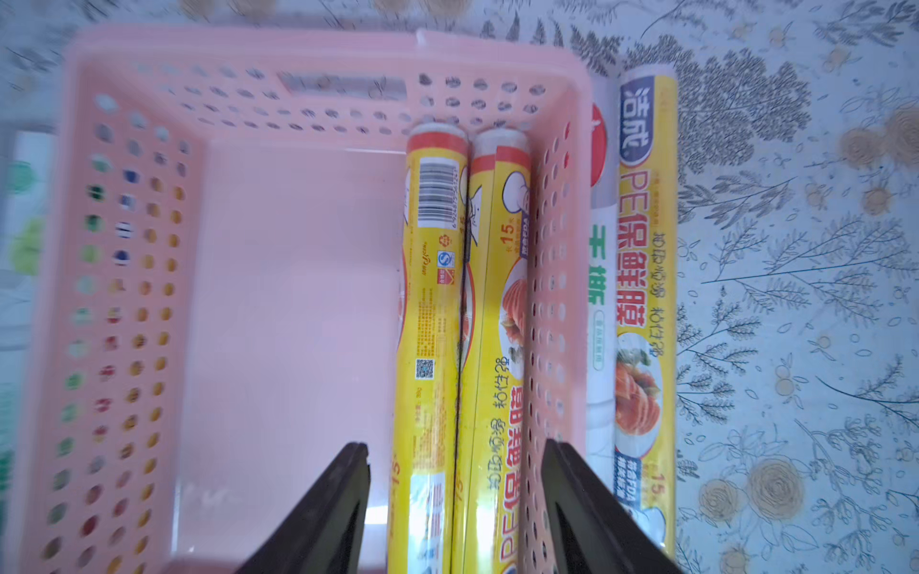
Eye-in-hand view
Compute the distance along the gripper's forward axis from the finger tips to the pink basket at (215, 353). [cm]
11.1

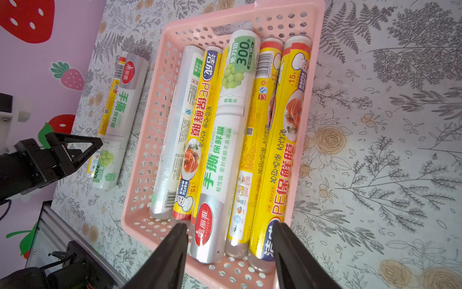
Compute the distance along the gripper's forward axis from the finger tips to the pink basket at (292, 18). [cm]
20.1

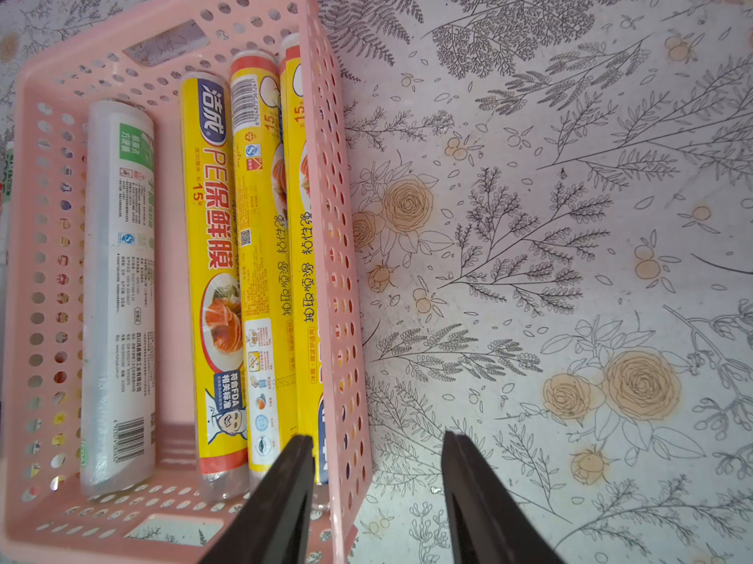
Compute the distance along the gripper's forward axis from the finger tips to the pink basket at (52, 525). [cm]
6.1

